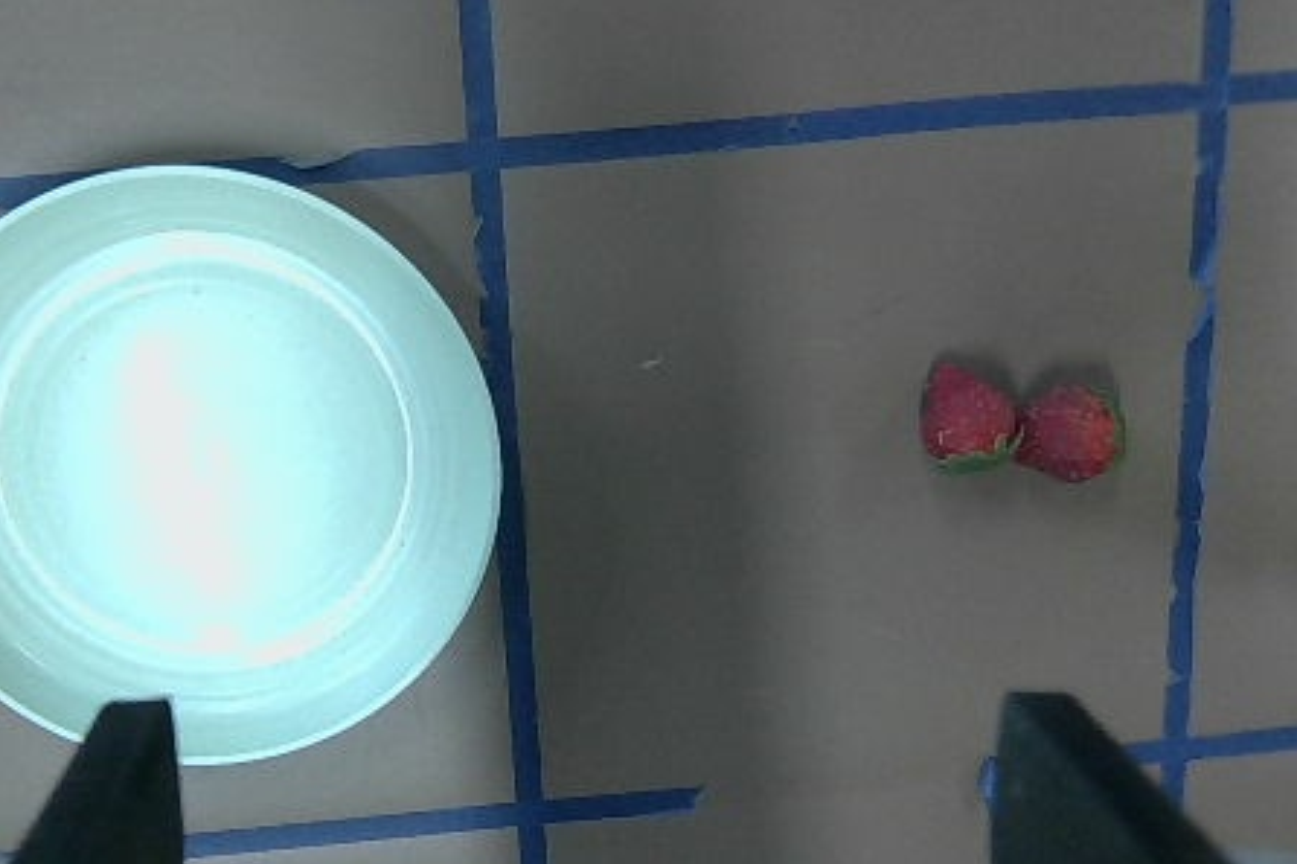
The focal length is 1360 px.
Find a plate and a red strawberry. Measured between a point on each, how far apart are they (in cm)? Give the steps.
Plate: pixel (187, 452), depth ≈ 44.8 cm
Red strawberry: pixel (969, 420), depth ≈ 43.8 cm
Difference across the image ≈ 25.4 cm
Depth difference = 44.8 - 43.8 = 1.0 cm
Total distance = √(difference across the image² + depth difference²) = √(25.4² + 1.0²) = 25.4 cm
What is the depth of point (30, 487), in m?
0.447
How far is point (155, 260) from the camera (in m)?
0.430
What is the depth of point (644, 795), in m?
0.494
